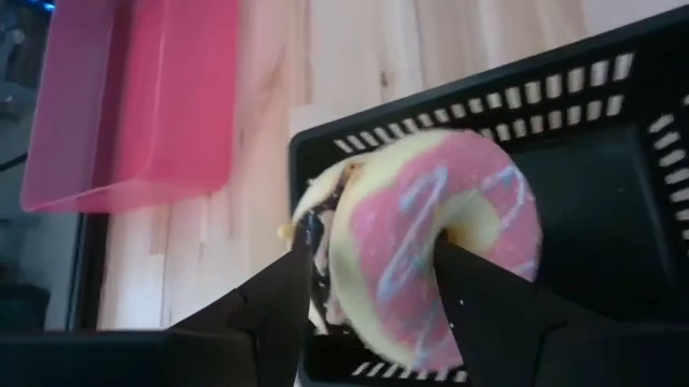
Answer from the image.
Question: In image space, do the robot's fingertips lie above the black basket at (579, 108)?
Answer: no

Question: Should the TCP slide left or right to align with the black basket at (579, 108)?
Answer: right

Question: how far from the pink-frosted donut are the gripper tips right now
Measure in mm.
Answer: 29

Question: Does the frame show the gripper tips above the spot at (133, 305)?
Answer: yes

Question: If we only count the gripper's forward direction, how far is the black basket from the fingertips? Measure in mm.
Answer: 46

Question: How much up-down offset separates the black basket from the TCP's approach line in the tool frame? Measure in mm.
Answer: 42 up

